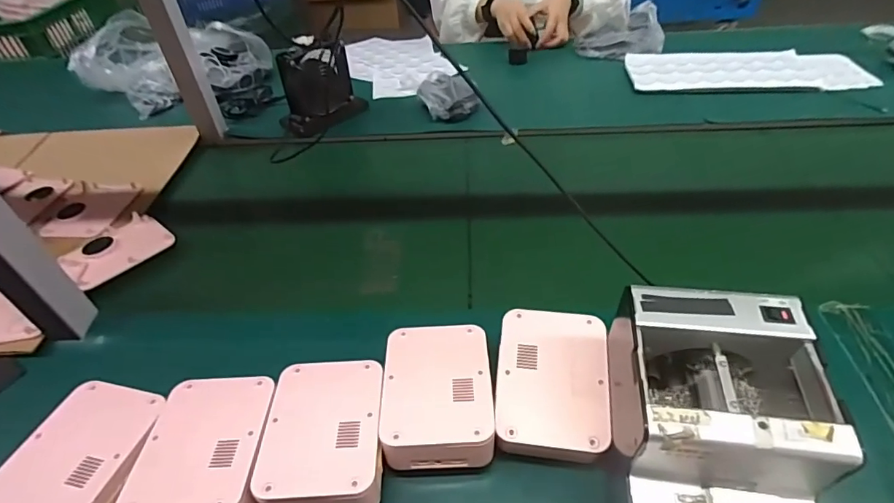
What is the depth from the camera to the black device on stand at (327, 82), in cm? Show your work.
Edge pixels: (295, 44), (329, 127)
True span across the view ≈ 16.4 cm
Apparent span = √((329 − 295)² + (127 − 44)²) = 90 px
Focal length ≈ 480 px
Depth = focal length × true span / apparent span = 480 × 16.4 / 90 = 87.5 cm
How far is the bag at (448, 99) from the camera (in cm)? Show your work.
Edge pixels: (430, 74), (464, 119)
True span across the view ≈ 10.9 cm
Apparent span = √((464 − 430)² + (119 − 74)²) = 56 px
Depth = focal length × true span / apparent span = 480 × 10.9 / 56 = 93.4 cm
